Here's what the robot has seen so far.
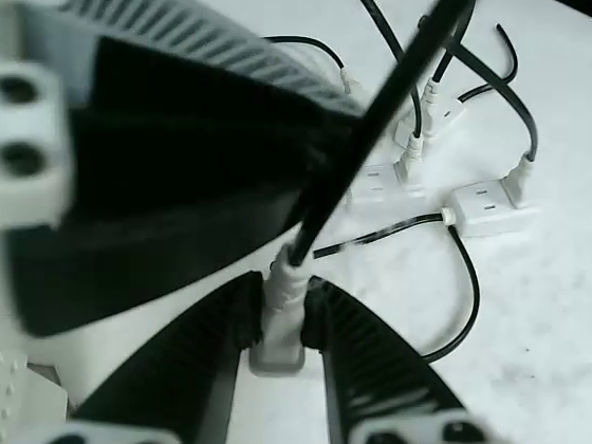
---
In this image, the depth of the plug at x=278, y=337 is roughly 5.1 inches.
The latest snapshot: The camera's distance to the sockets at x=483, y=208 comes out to 11.9 inches.
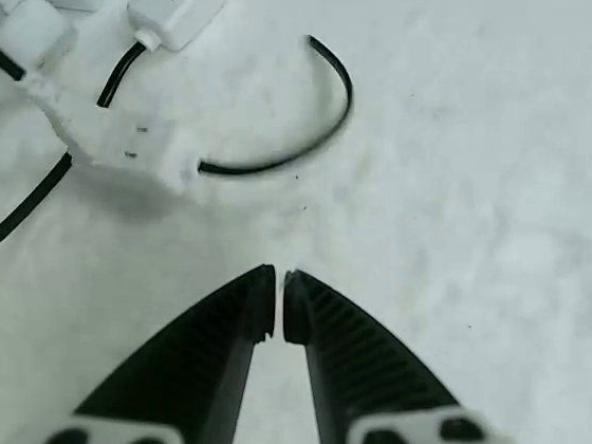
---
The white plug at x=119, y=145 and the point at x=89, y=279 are 2.4 inches apart.
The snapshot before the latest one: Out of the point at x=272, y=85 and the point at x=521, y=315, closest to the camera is the point at x=272, y=85.
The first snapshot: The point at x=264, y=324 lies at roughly 5.1 inches from the camera.
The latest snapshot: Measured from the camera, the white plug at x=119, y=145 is 7.4 inches away.
